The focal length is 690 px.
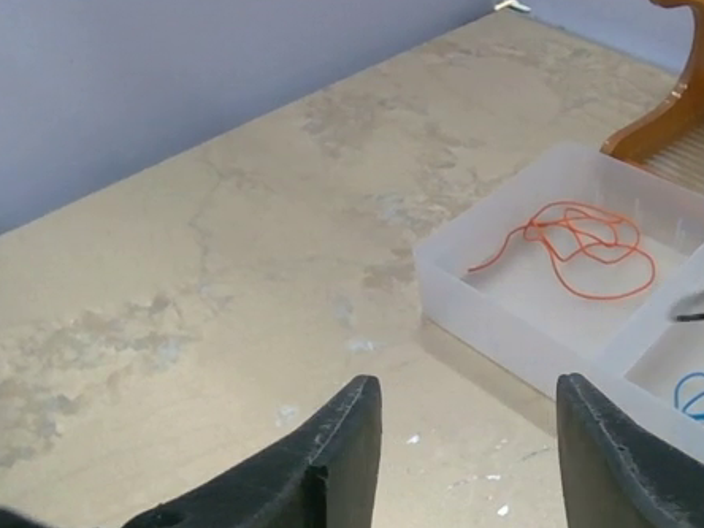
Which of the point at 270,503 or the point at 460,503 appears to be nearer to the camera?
the point at 270,503

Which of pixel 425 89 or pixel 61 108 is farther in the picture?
pixel 425 89

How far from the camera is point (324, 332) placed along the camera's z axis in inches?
19.35

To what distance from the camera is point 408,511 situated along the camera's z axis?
14.76 inches

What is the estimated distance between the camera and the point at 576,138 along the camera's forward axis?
24.37 inches

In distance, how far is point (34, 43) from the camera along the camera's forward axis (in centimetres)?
64.1

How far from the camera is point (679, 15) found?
26.86 inches

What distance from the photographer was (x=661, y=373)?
40.5cm

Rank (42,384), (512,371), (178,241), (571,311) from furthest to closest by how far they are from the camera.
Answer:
(178,241)
(42,384)
(571,311)
(512,371)

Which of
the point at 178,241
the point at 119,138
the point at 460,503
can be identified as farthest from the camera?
the point at 119,138

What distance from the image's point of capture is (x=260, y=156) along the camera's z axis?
67.6cm

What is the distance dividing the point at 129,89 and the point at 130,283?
225 mm

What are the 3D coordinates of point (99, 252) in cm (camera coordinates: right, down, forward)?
(-20.1, -0.7, 60.5)

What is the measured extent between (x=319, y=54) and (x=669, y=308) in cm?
51.6

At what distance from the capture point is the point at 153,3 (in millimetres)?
679

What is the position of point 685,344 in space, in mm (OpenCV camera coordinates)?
(217, 52, 417)

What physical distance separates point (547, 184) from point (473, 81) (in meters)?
0.24

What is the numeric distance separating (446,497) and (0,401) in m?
0.31

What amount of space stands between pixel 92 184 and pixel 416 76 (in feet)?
1.11

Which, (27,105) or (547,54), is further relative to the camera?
(547,54)

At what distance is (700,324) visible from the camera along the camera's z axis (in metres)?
0.43

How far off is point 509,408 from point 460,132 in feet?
1.06

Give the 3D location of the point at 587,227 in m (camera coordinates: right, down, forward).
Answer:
(0.182, -0.029, 0.515)
